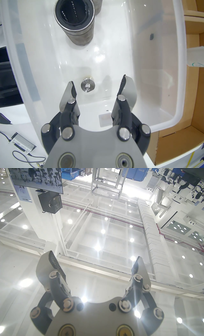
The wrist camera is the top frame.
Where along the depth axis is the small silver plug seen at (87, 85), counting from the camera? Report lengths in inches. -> It's about 5.2 in away.
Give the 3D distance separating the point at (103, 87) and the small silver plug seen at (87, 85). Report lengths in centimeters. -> Just about 6.2 cm.
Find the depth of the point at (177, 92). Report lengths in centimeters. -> 9.4 cm from the camera.
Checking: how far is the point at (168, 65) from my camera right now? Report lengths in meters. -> Estimated at 0.100 m.
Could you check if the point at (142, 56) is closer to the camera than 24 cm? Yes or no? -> Yes
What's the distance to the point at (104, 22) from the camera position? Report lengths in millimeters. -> That's 157 mm.
